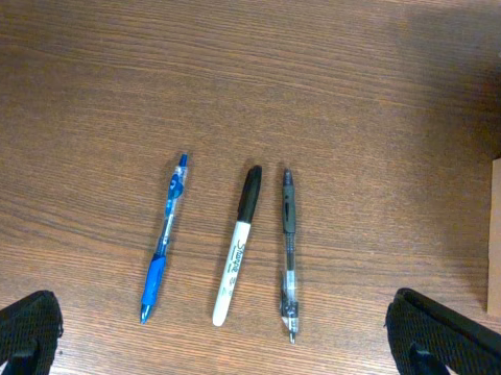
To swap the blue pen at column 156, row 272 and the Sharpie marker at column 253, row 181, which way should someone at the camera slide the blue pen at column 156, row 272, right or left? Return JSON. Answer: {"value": "right"}
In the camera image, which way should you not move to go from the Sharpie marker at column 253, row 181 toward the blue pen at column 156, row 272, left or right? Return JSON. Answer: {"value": "right"}
